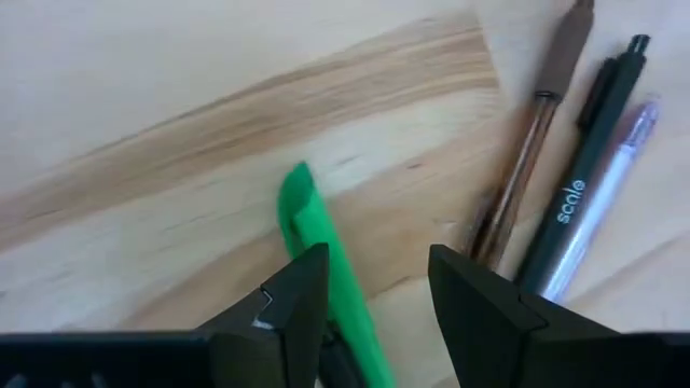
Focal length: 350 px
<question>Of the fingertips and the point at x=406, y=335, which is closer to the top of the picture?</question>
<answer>The fingertips.</answer>
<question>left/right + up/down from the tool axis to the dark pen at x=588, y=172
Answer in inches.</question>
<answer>Right: 3.3 in and up: 0.7 in.</answer>
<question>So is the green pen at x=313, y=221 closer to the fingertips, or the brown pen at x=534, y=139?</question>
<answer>The green pen.</answer>
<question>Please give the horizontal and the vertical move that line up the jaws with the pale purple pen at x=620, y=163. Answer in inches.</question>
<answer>Right: 3.8 in and up: 0.9 in.</answer>
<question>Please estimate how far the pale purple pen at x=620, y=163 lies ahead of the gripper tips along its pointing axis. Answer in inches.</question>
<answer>1.4 in.</answer>
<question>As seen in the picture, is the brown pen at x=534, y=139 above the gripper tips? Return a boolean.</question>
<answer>True.</answer>
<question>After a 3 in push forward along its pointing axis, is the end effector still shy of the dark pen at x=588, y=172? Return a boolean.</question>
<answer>False</answer>
